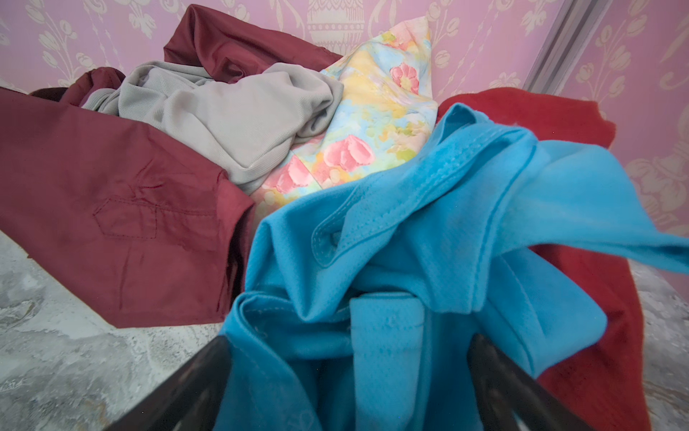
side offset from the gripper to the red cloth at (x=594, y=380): Right by 15 cm
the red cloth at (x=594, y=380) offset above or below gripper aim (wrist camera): Down by 6 cm
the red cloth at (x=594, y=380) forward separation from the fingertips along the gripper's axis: 2 cm
